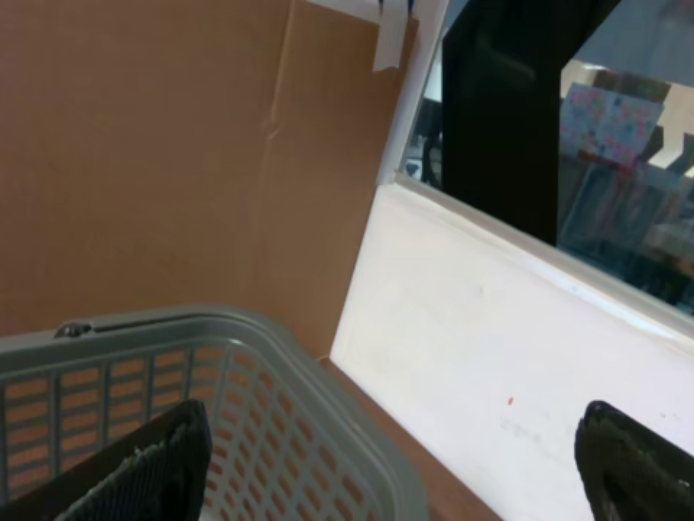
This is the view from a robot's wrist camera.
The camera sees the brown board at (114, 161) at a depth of 50.5 cm.
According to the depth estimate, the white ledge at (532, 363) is 60.9 cm from the camera.
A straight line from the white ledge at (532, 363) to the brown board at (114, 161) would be 55.3 cm long.
